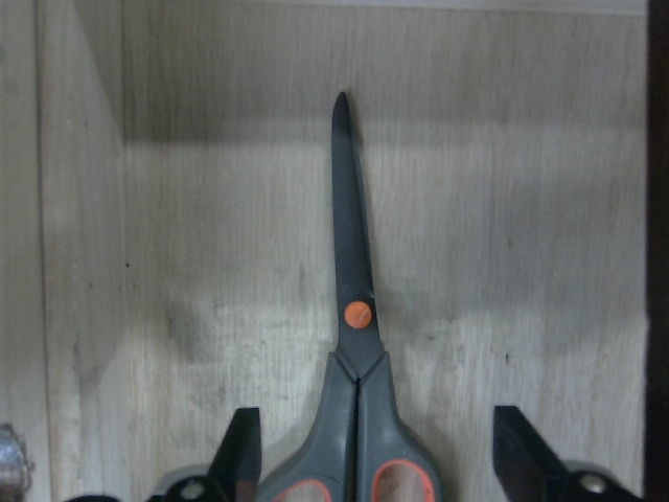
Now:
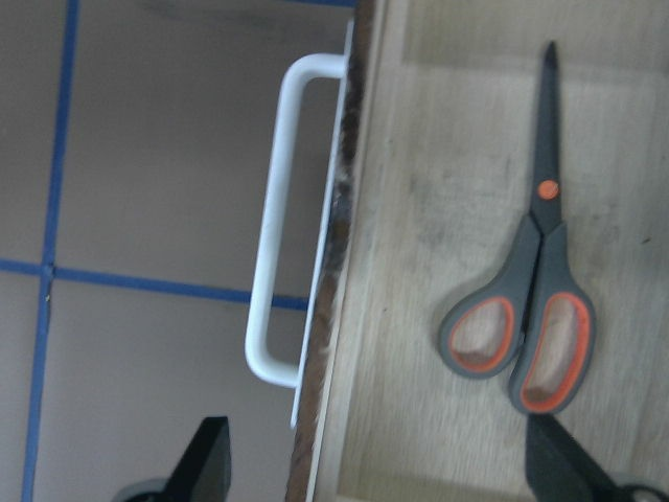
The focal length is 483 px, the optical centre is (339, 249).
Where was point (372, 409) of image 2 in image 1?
out of view
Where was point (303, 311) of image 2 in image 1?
hidden
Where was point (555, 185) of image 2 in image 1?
[366, 308]
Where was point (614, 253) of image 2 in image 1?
[461, 382]
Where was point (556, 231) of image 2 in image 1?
[374, 374]
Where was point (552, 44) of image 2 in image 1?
[342, 96]
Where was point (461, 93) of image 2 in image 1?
[220, 182]
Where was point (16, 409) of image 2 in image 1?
out of view
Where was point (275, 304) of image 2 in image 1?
hidden
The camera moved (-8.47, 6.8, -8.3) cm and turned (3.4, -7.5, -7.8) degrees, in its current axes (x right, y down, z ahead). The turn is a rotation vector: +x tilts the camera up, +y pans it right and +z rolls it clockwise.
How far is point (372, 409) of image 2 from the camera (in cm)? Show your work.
Match in image 1: out of view, so can't triangulate
Estimated depth: about 27.4 cm
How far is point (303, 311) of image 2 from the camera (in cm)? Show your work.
Match in image 1: hidden, so can't triangulate
Estimated depth: about 38.9 cm
